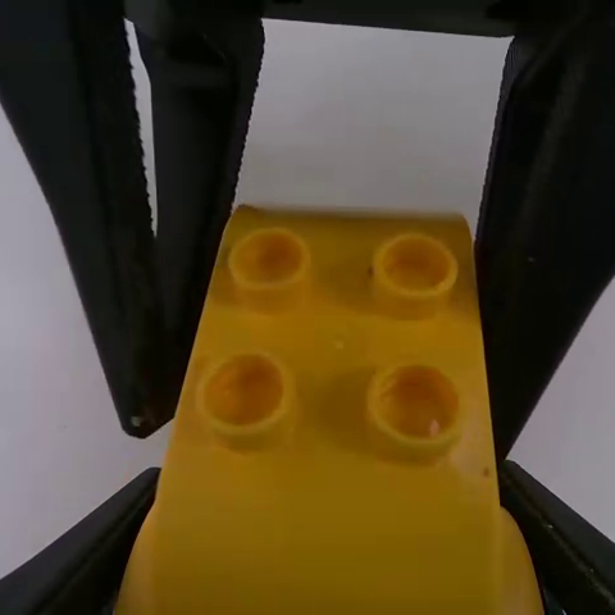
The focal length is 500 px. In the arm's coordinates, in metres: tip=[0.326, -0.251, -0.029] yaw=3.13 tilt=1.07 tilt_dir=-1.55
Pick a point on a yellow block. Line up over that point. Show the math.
Yellow block: pixel (328, 486)
Spot straight below the gripper: (328, 493)
Error right in the picture ≈ 0.003 m
Error up in the picture ≈ -0.012 m
Picture right, in the arm's axes = (cos(yaw), sin(yaw)) = (cos(3.13), sin(3.13)) = (-1.000, 0.012)
Picture up, in the arm's axes = (-sin(yaw), cos(yaw)) = (-0.012, -1.000)
Move = error right · picture right + error up · picture up = 0.003 · (-1.000, 0.012) + (-0.012) · (-0.012, -1.000) = (-0.003, 0.012) m
Goal = tip + move = (0.326, -0.251) + (-0.003, 0.012) = (0.323, -0.239) m
Length of the move = √((-0.003)² + 0.012²) = 0.012 m
Lined up before moving (within 0.02 m)? 0.012 < 0.02, so yes
